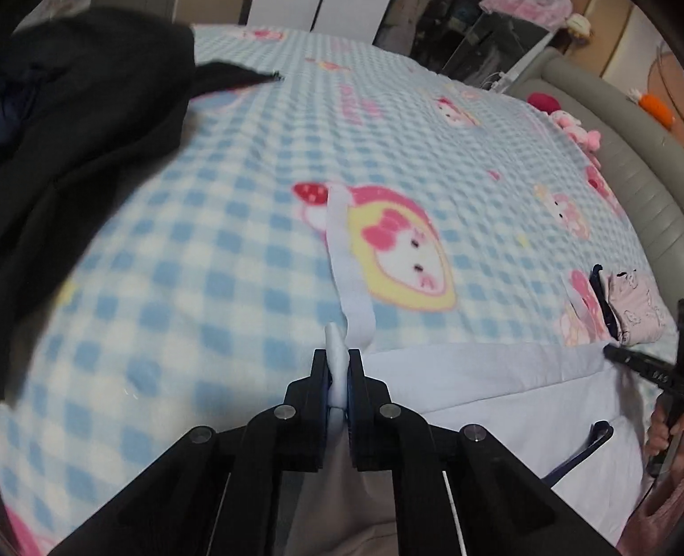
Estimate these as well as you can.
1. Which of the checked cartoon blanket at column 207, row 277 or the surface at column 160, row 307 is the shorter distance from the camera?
surface at column 160, row 307
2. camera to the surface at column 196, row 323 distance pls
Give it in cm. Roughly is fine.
13
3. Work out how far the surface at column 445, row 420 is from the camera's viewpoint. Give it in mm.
134
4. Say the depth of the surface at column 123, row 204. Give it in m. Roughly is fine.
0.16
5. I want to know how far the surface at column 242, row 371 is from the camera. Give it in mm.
124
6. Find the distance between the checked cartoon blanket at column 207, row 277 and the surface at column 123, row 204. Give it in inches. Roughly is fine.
4
